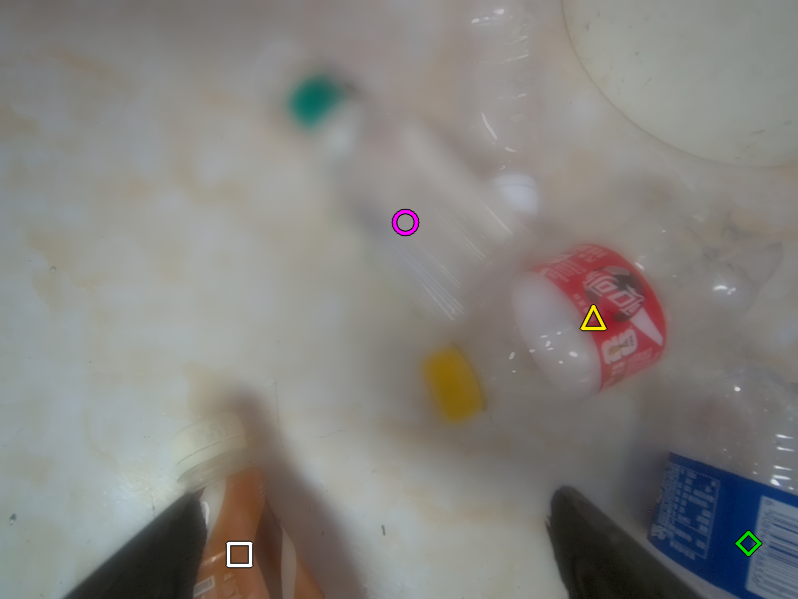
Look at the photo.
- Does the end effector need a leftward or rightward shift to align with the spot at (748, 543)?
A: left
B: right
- B
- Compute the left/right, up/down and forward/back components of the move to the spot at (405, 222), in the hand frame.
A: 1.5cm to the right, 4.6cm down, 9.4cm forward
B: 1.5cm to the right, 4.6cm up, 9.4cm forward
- B
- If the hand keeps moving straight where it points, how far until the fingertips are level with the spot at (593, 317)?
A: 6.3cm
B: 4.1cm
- A
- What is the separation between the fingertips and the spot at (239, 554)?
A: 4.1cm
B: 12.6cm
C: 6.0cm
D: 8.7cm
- D
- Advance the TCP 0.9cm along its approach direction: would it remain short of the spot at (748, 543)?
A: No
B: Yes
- B
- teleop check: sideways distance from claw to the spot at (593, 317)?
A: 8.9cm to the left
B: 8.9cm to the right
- B
